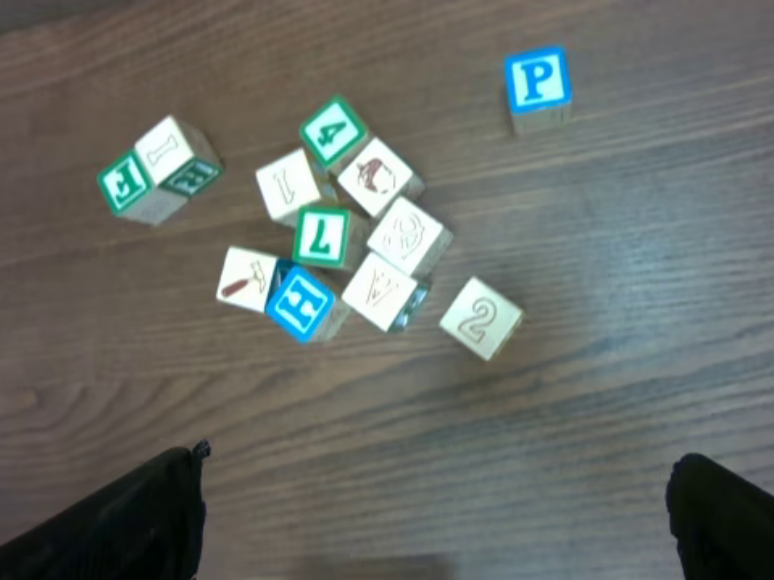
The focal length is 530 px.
Test: the pale wooden cube near (482, 316) width greater than 1 cm?
A) No
B) Yes

B

At what distance from the camera does the pale wooden cube near (482, 316) appear?
A) 17.5 cm
B) 25.3 cm

B

